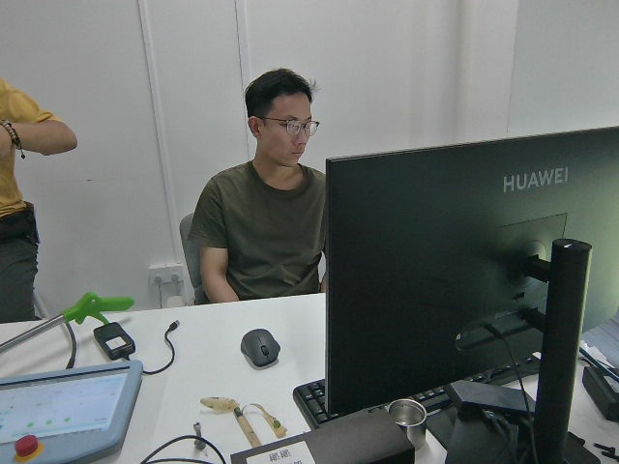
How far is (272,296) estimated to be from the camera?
1347 millimetres

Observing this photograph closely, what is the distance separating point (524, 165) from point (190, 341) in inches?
29.16

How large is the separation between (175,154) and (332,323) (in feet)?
6.158

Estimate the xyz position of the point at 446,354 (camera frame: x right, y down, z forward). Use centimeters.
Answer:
(17.3, 15.8, 57.2)

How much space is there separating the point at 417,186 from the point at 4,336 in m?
1.015

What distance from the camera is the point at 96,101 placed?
2061 millimetres

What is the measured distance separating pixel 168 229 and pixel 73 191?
0.476m

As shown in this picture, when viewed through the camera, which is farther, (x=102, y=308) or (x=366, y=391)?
(x=102, y=308)

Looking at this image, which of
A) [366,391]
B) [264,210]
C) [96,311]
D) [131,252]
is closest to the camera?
[366,391]

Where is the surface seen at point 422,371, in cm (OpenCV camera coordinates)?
(14.1, 17.9, 56.7)

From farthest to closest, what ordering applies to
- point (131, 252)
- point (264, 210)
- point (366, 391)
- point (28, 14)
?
point (131, 252), point (28, 14), point (264, 210), point (366, 391)

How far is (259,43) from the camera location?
6.816ft

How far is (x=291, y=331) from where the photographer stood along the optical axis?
980mm

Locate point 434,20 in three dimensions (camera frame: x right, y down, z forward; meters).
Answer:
(0.506, -0.857, 1.824)

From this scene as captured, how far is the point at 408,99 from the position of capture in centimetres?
225.2

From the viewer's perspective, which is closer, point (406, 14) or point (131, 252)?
point (406, 14)

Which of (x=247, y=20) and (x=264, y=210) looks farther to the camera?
(x=247, y=20)

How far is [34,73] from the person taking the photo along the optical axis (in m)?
1.990

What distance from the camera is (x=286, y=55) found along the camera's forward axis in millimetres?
2109

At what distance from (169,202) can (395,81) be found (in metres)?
1.275

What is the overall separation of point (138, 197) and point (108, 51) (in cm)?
67.8

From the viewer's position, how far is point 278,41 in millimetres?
2084

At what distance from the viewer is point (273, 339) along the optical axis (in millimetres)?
900
